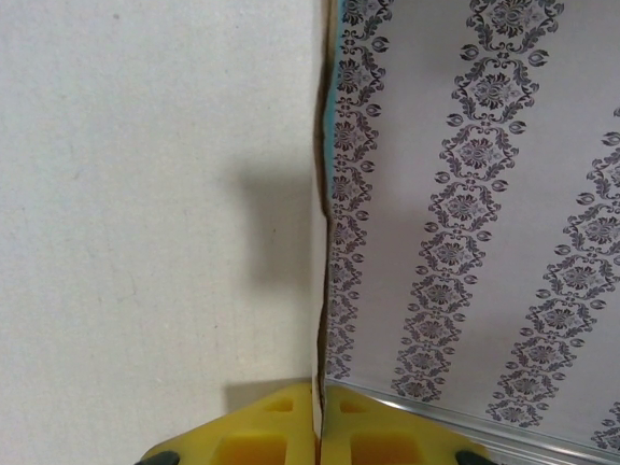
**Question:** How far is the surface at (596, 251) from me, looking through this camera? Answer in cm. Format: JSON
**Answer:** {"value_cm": 42.2}

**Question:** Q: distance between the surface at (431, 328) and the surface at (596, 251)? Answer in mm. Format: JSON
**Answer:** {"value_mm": 206}

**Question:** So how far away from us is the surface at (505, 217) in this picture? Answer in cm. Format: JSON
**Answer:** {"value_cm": 43.3}

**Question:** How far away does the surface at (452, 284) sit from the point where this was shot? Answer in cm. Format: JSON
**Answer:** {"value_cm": 49.3}

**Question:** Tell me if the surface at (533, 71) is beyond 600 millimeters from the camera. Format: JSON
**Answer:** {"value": false}

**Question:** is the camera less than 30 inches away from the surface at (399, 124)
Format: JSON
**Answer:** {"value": true}

